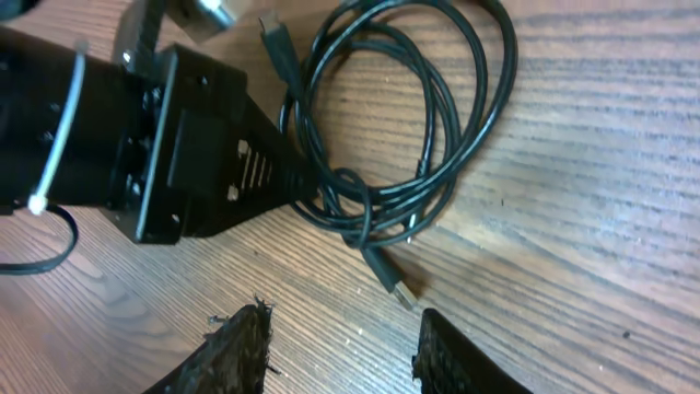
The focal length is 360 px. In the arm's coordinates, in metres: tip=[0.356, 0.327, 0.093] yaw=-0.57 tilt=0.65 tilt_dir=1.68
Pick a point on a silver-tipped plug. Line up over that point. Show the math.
Silver-tipped plug: at (391, 277)
Going straight down, the gripper lands at: (430, 274)
Error right in the picture ≈ -0.019 m
Error up in the picture ≈ -0.002 m
Picture right, in the arm's axes = (cos(yaw), sin(yaw)) = (cos(-0.57), sin(-0.57)) = (0.842, -0.540)
Picture up, in the arm's axes = (-sin(yaw), cos(yaw)) = (0.540, 0.842)
Move = error right × picture right + error up × picture up = -0.019 × (0.842, -0.540) + (-0.002) × (0.540, 0.842) = (-0.017, 0.009) m
Goal = tip + move = (0.356, 0.327) + (-0.017, 0.009) = (0.339, 0.336) m
Distance to move = √((-0.017)² + 0.009²) = 0.019 m
Lined up before moving (within 0.02 m)? 0.019 < 0.02, so yes
